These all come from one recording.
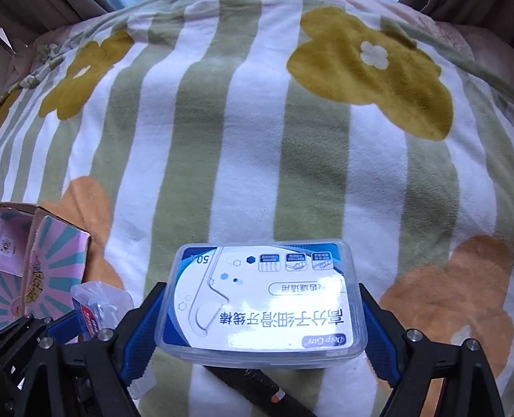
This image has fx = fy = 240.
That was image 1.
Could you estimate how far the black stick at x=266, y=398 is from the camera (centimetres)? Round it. approx. 17 cm
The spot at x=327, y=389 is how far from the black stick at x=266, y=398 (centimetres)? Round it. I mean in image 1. approx. 7 cm
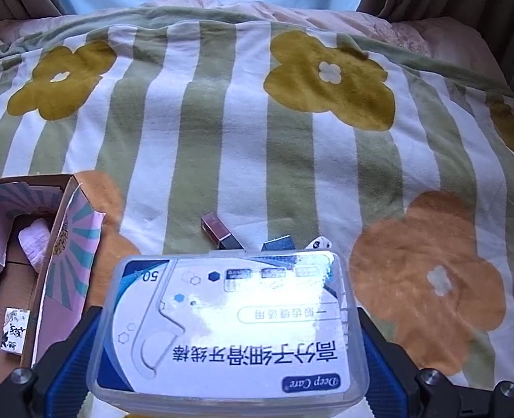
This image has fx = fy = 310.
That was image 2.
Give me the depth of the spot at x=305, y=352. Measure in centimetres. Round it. approx. 8 cm
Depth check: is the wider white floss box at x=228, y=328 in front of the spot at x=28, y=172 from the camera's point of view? yes
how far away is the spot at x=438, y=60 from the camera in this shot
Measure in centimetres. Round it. approx. 60 cm
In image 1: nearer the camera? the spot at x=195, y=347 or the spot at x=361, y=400 the spot at x=195, y=347
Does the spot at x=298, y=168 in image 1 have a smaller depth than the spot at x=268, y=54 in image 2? yes
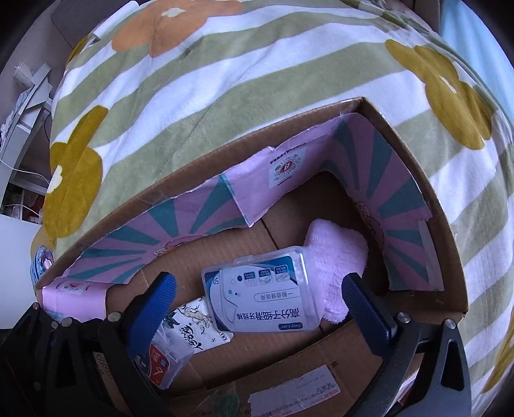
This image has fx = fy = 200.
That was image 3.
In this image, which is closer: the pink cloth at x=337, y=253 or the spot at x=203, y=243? the pink cloth at x=337, y=253
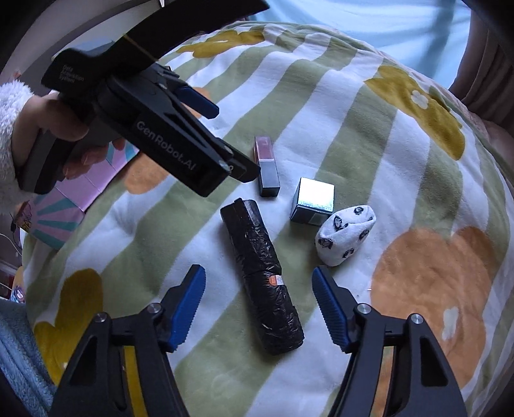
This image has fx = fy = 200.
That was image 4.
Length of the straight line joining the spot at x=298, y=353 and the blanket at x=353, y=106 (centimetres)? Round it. approx. 33 cm
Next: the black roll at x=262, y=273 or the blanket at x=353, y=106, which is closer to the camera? the black roll
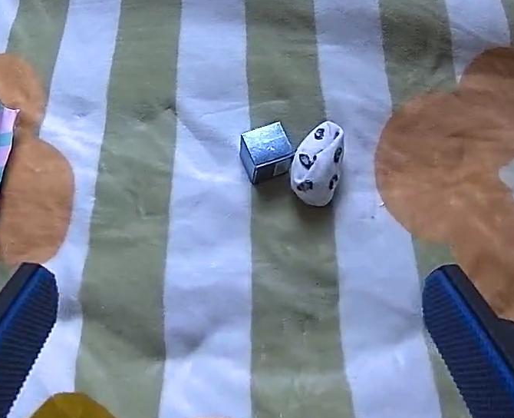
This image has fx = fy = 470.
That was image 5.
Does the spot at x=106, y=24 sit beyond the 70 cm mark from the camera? no
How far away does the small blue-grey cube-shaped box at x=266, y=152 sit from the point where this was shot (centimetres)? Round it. approx. 39 cm
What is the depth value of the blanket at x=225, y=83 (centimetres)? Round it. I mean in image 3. approx. 21 cm
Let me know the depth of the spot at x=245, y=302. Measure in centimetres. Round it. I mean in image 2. approx. 9 cm
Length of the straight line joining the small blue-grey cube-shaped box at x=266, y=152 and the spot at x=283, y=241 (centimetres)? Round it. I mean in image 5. approx. 8 cm
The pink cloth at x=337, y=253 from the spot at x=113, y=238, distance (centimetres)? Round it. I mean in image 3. approx. 16 cm
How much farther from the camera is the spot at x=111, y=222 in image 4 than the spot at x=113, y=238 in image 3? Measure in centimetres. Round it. 12 cm
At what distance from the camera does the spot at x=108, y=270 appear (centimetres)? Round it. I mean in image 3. approx. 13 cm
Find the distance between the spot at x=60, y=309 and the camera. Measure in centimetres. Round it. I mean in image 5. approx. 38 cm
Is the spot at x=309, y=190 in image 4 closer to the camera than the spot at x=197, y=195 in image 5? yes
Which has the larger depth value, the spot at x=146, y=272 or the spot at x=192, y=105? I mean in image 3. the spot at x=192, y=105
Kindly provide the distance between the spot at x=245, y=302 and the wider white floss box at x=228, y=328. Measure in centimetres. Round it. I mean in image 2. approx. 1 cm
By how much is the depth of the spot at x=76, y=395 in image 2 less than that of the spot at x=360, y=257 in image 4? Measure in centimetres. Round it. 12 cm
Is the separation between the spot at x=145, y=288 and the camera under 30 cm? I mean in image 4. yes
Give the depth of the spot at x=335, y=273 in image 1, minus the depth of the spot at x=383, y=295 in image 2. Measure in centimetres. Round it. -29 cm
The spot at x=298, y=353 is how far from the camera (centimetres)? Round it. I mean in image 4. approx. 15 cm
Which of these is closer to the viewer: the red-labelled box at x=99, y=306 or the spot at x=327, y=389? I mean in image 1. the red-labelled box at x=99, y=306
